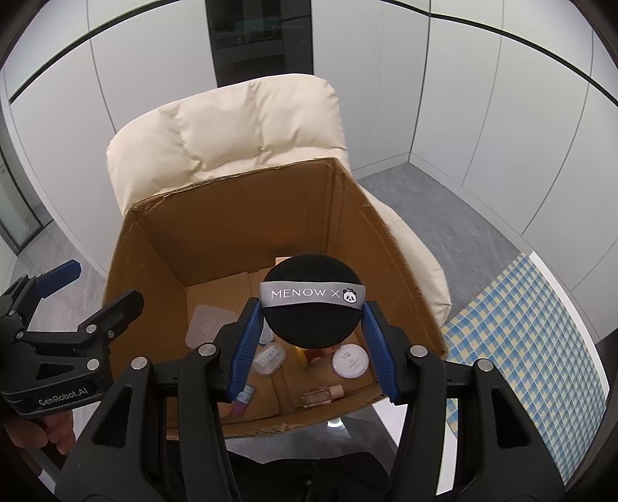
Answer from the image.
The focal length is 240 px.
* **the round black powder puff at 313,294 depth (cm):** 11
* **distance from the round black powder puff at 313,294 to pixel 468,155 (cm):** 137
* **range to pixel 410,325 (cm):** 21
